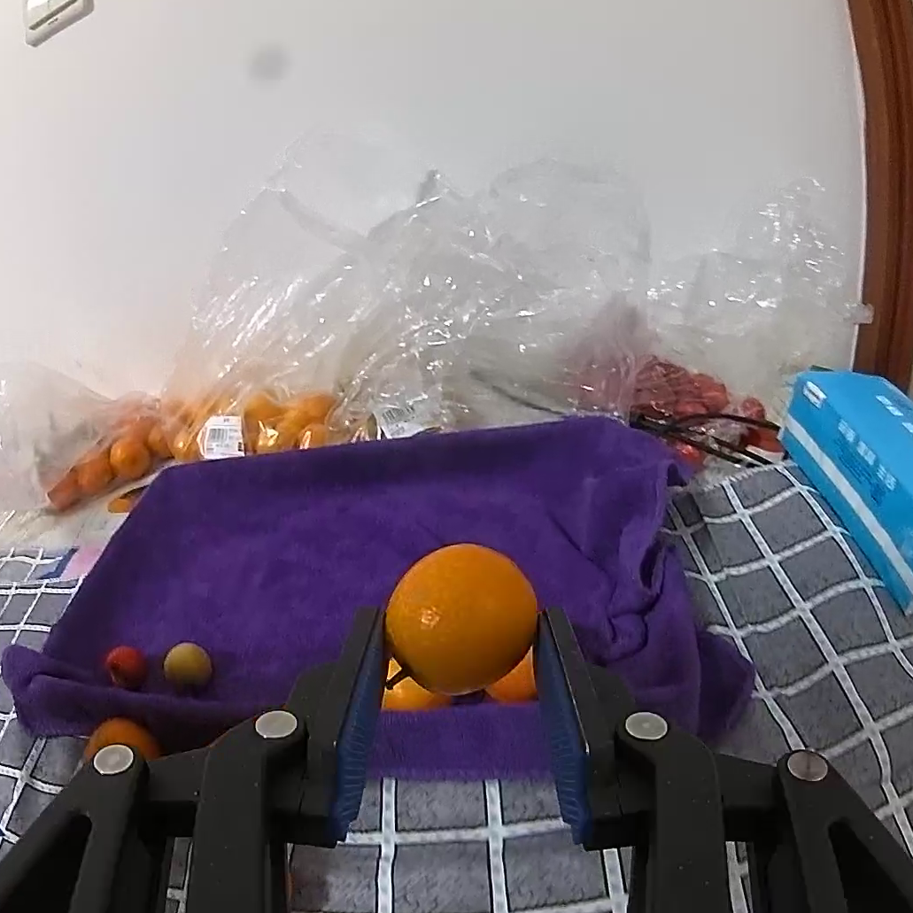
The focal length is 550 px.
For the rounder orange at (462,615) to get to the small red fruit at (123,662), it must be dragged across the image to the left.
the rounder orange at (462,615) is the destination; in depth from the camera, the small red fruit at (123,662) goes closer
